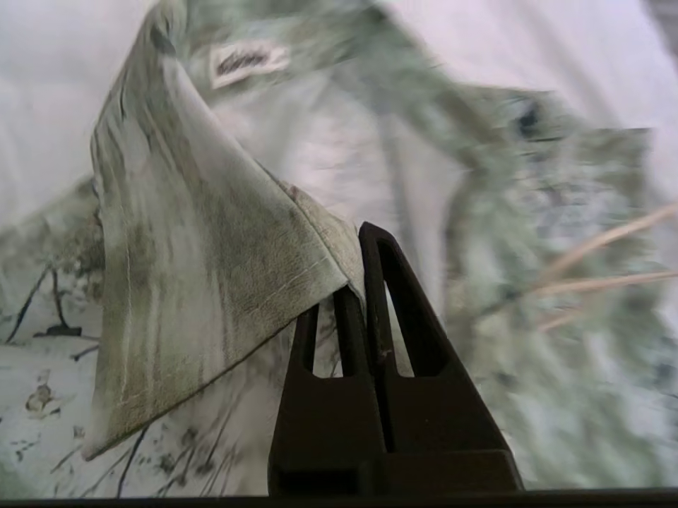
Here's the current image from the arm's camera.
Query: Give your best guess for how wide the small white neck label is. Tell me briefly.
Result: 1.8cm wide.
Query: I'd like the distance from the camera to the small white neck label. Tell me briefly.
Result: That's 24.1cm.
